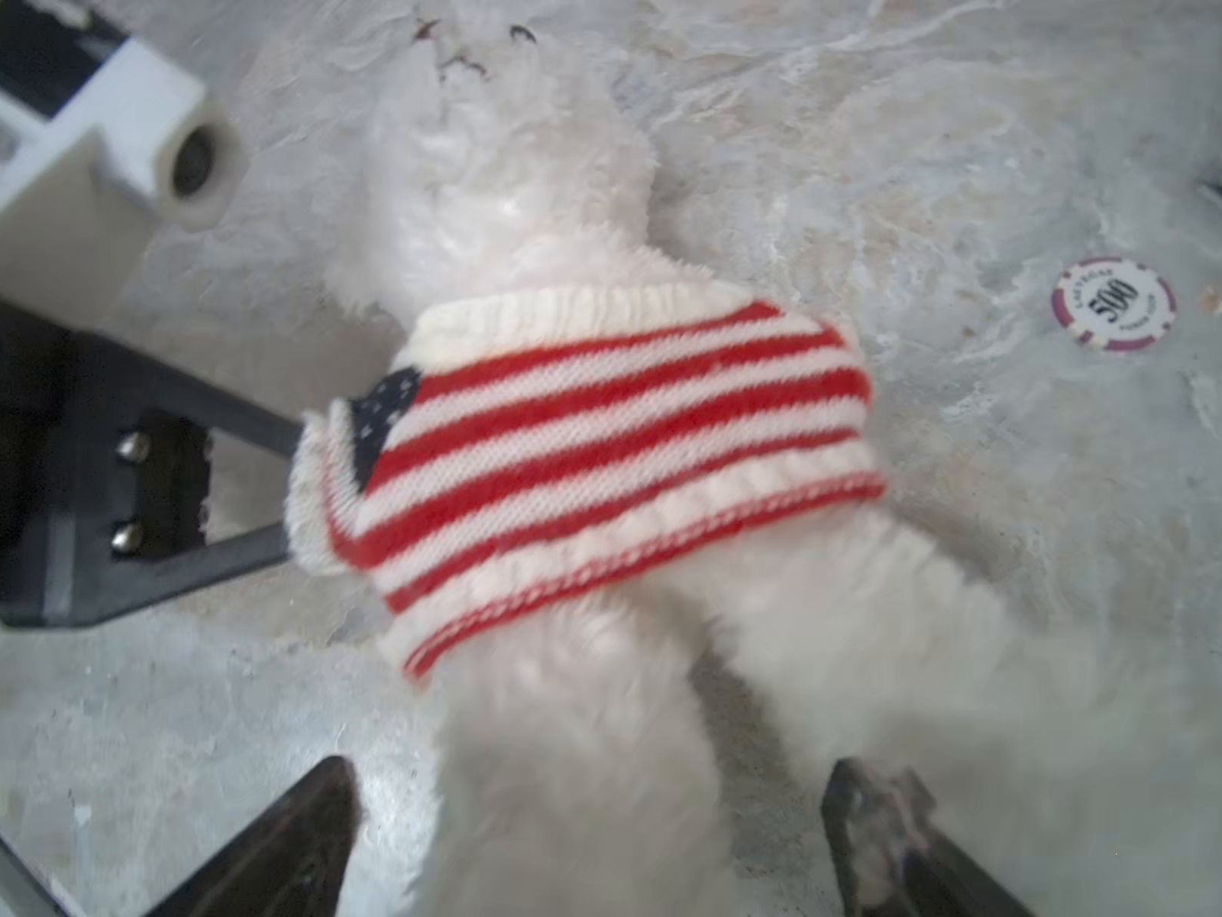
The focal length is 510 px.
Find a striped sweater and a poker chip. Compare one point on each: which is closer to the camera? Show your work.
Striped sweater: at (579, 431), depth ~ 12.9 cm
Poker chip: at (1113, 300), depth ~ 20.5 cm
Comparison: 12.9 < 20.5
Closer: striped sweater
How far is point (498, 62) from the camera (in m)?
0.154
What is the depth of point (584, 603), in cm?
12.3
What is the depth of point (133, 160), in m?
0.130
